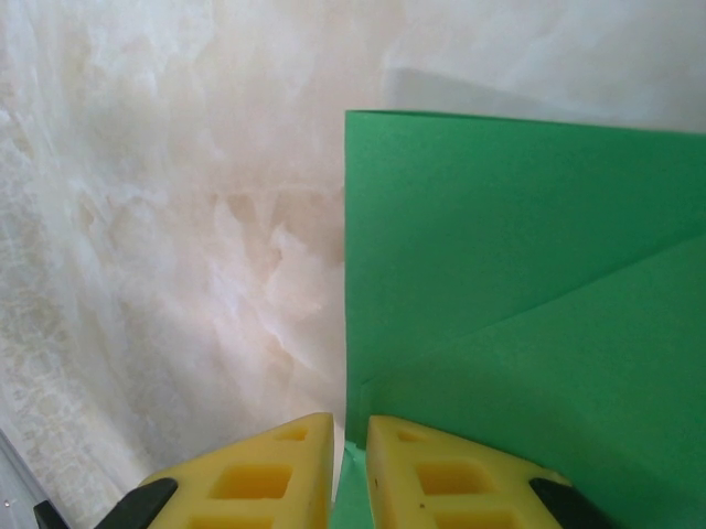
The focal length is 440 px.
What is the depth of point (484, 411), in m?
0.07
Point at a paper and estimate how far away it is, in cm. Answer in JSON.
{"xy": [519, 277], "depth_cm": 6.3}
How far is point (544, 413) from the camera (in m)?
0.07
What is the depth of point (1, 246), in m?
0.25
